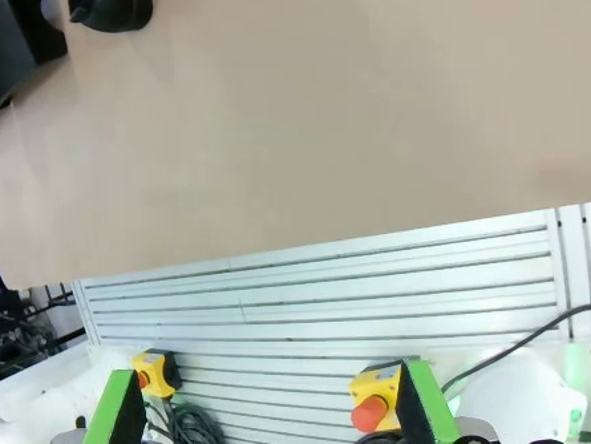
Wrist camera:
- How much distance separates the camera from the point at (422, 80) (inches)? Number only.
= 15.4
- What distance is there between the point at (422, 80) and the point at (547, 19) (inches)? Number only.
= 4.8
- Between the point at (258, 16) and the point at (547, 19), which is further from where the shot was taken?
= point at (258, 16)
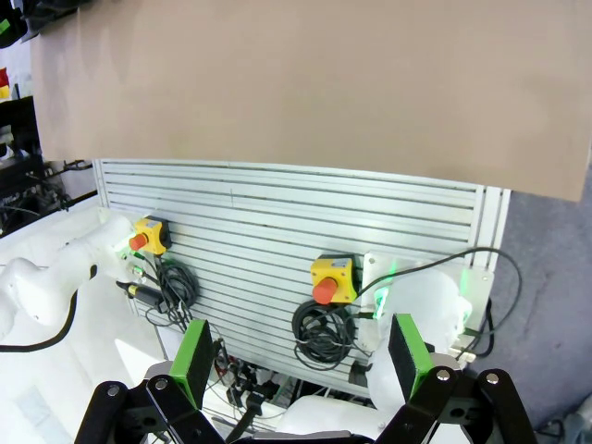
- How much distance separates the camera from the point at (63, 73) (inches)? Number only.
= 23.4
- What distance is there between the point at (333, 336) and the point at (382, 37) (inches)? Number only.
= 23.0
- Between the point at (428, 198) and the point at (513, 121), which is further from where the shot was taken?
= point at (428, 198)
